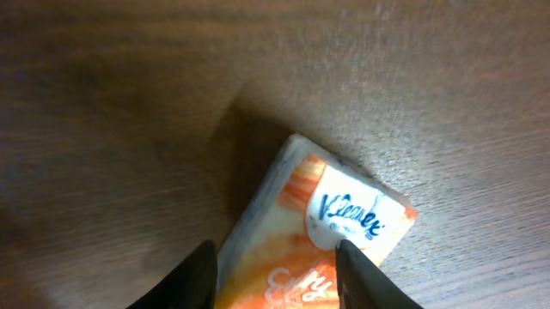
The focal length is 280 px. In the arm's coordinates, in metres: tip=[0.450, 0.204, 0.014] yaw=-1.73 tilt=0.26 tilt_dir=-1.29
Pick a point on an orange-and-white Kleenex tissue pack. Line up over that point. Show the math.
Orange-and-white Kleenex tissue pack: pixel (320, 205)
Going straight down, the gripper lands at: (271, 255)
Gap right in the image ≈ 0.015 m
Gap up in the image ≈ 0.021 m
Image right, in the arm's axes = (cos(yaw), sin(yaw)) = (cos(-1.73), sin(-1.73)) = (-0.159, -0.987)
Image up, in the arm's axes = (-sin(yaw), cos(yaw)) = (0.987, -0.159)
Move = gap right × image right + gap up × image up = 0.015 × (-0.159, -0.987) + 0.021 × (0.987, -0.159) = (0.018, -0.018) m
Goal = tip + move = (0.450, 0.204) + (0.018, -0.018) = (0.468, 0.186) m
Length of the move = √(0.018² + (-0.018)²) = 0.025 m
Lined up to begin with (within 0.02 m)? 0.025 ≥ 0.02, so no
